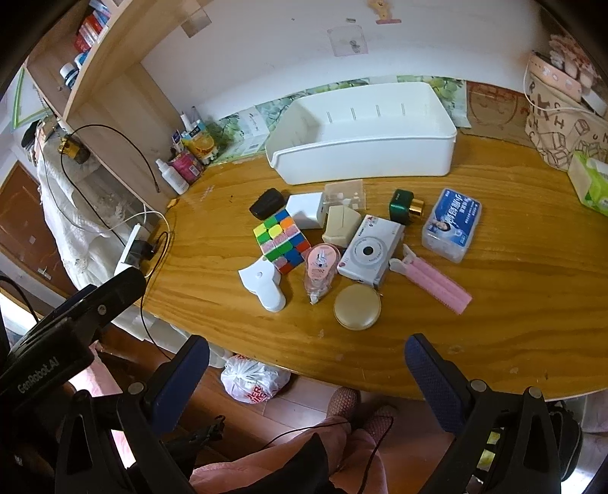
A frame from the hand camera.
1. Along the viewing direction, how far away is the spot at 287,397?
37.1 inches
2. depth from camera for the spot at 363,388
8.8 inches
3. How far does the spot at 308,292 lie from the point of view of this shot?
11.3 inches
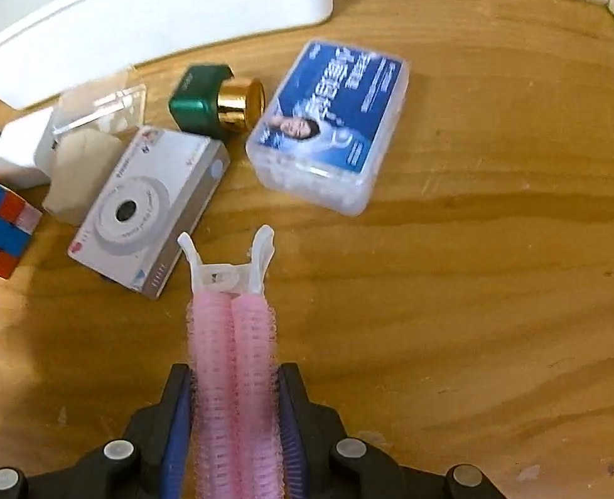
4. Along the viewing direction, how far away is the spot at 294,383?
4.0 inches
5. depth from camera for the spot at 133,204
7.2 inches
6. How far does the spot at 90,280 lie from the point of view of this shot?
7.6 inches
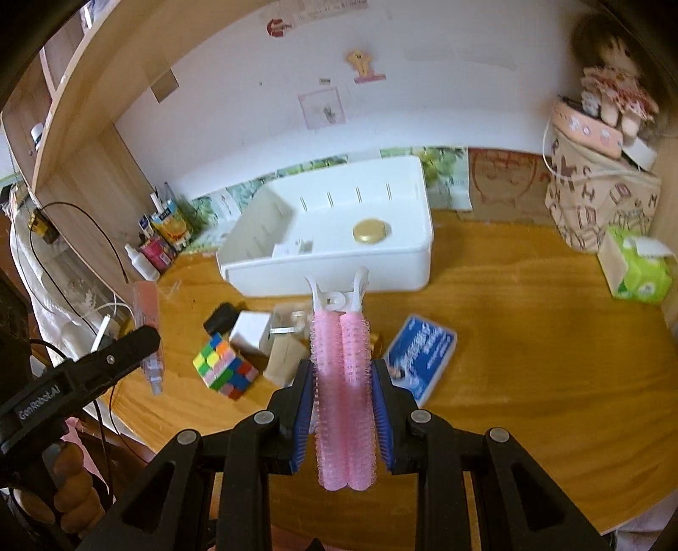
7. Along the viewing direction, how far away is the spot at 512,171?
14.1 inches
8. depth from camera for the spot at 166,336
16.8 inches
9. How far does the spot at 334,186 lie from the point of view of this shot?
18.6 inches
